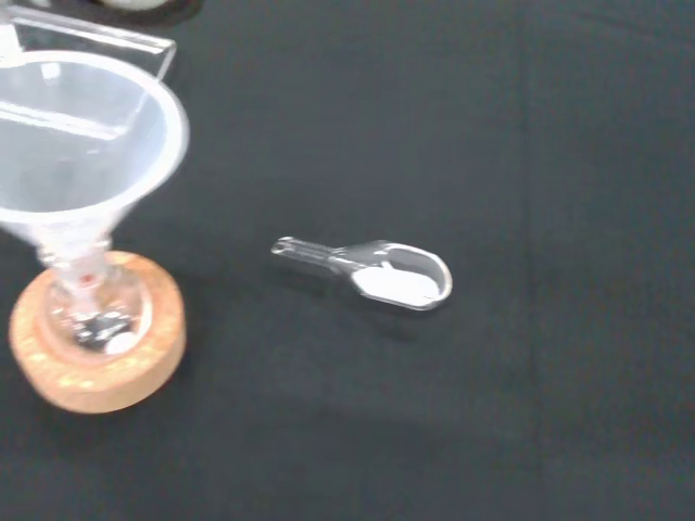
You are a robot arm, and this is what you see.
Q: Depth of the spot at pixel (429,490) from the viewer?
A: 337 mm
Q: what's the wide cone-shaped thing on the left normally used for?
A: It's a funnel, normally used to pour liquid or powder into a narrow opening.
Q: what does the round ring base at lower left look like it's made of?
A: It looks like cork.
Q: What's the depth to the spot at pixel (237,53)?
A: 490 mm
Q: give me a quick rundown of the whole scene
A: A dark cloth-like surface fills most of the view. On the left, a translucent funnel sits in a clear glass vessel held by a tan ring, with part of a clear item behind it. Near the middle lies a small clear scoop-shaped piece holding something white.
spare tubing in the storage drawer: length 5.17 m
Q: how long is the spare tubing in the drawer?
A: 5.17 m
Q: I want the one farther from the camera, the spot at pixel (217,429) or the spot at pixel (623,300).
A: the spot at pixel (623,300)
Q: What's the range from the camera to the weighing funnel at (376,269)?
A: 394 mm
